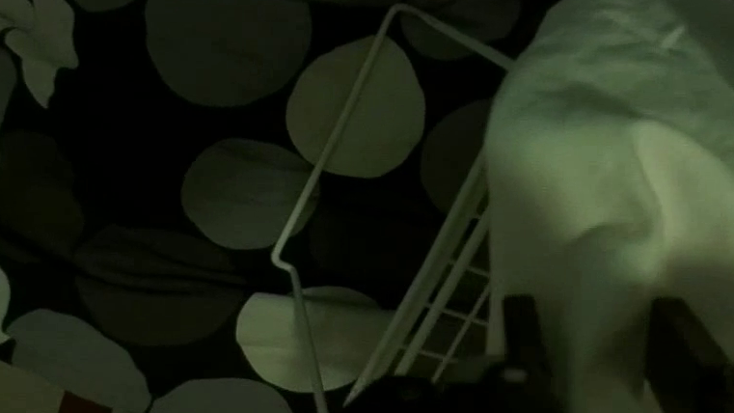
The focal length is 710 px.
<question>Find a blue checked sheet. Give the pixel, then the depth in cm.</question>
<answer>blue checked sheet not found</answer>
<question>Give a pixel on any sheet, and its distance along the optical axis in cm.</question>
<answer><709, 175>, 15.6 cm</answer>
<question>Which sits closer to the camera, the surface at <519, 87> or the surface at <238, 237>, in this frame?</question>
<answer>the surface at <519, 87></answer>
